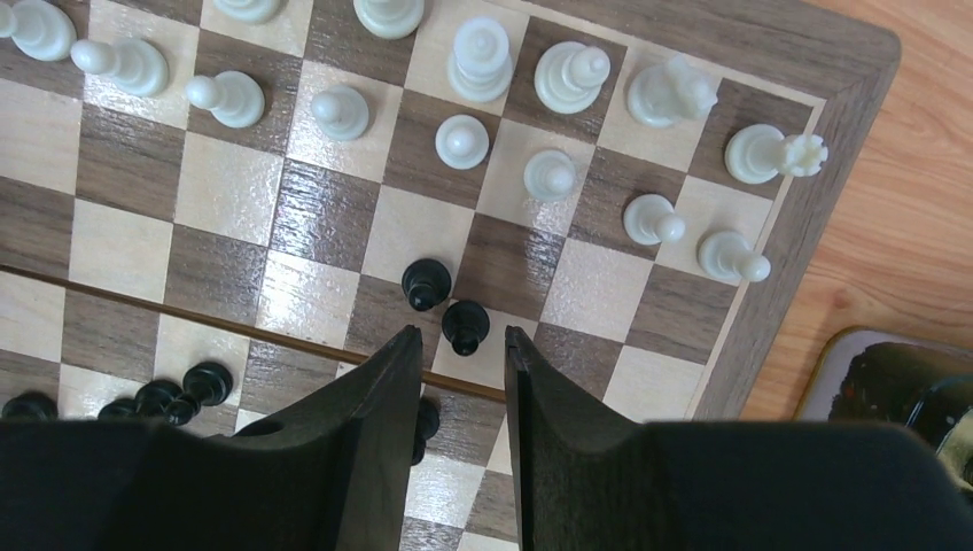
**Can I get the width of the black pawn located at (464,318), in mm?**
approx. 15 mm

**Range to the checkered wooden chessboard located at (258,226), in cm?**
approx. 15.7 cm

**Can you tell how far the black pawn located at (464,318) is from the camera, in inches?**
approx. 6.3 in

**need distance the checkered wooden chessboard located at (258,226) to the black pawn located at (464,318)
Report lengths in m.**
approx. 0.072 m

